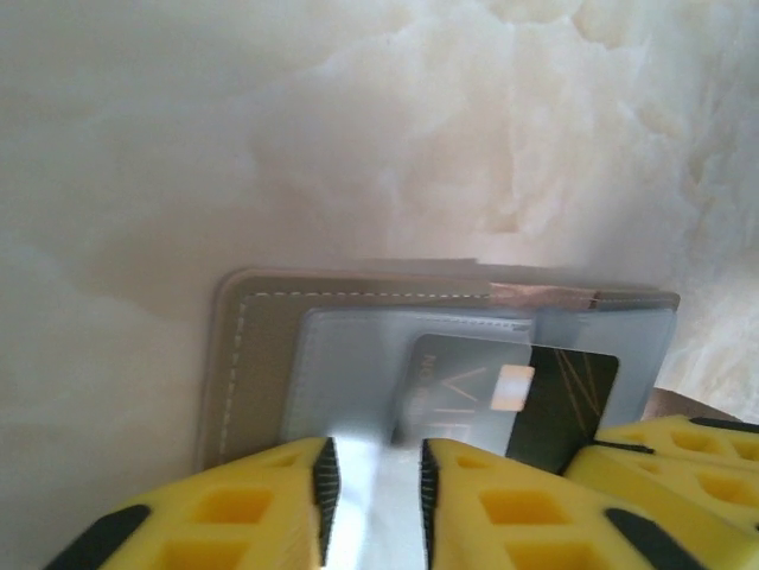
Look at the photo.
I'm the arm. In my wrist camera, how far is the dark VIP card at pixel 525,403 above or below where I'm pointing? up 0.2 centimetres
Figure out whether the dark VIP card at pixel 525,403 lies left or right of the hand. right
Depth estimate for the dark VIP card at pixel 525,403, please. 10.6 centimetres
